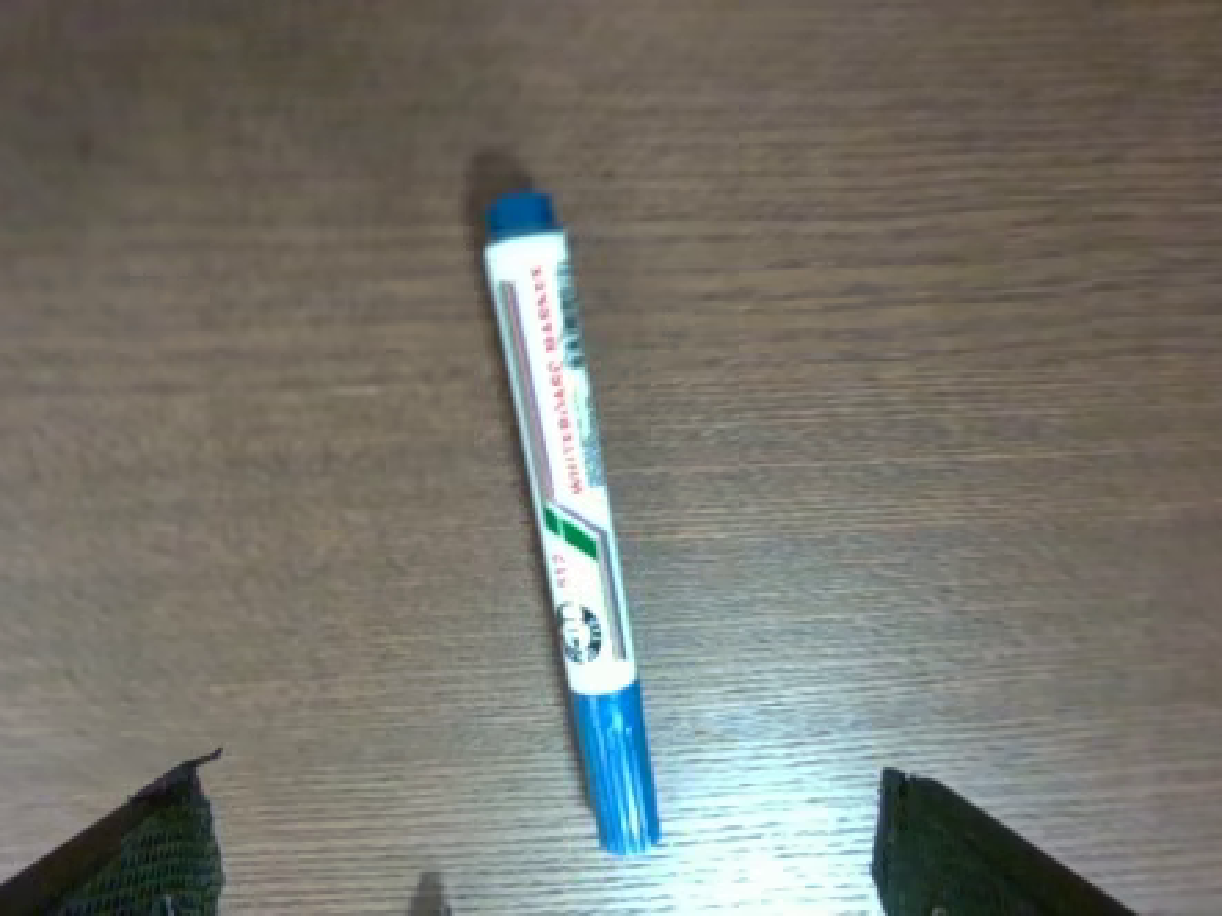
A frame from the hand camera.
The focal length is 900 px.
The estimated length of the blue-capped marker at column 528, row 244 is 14.1 centimetres.
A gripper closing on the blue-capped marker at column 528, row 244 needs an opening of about 1.5 centimetres.
